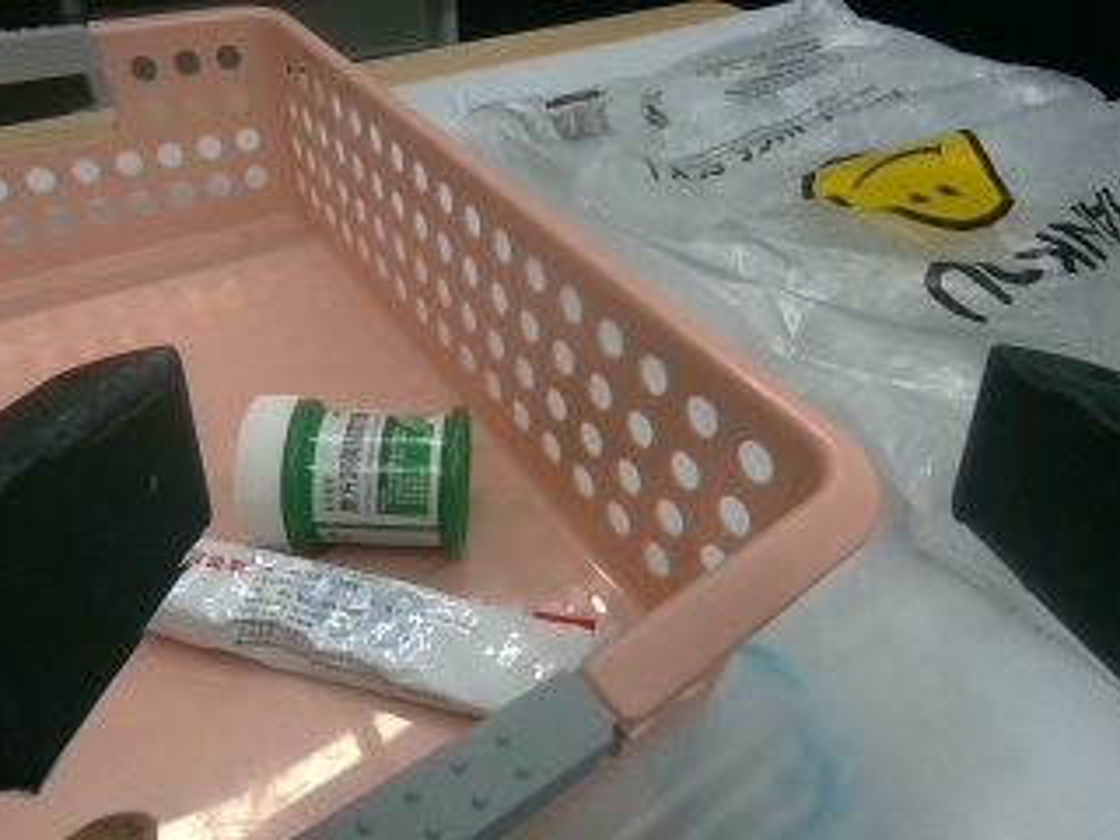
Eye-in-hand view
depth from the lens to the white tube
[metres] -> Approximately 0.177 m
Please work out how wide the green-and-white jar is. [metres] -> Approximately 0.033 m
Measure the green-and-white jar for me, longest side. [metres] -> Approximately 0.054 m
